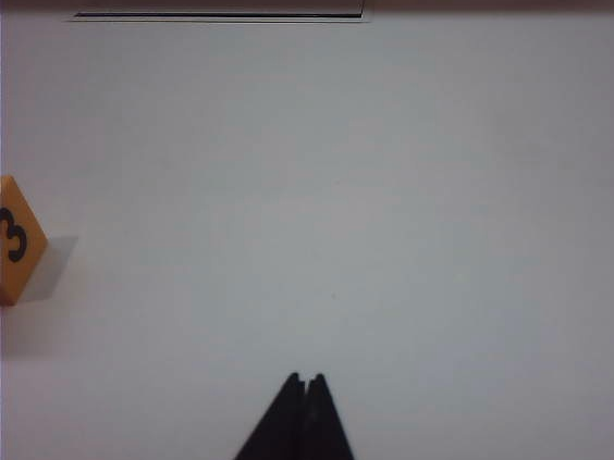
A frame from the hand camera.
Operator: Find a yellow letter block. Give the pixel, then the depth in cm.
Robot: 19,238, 26.5 cm
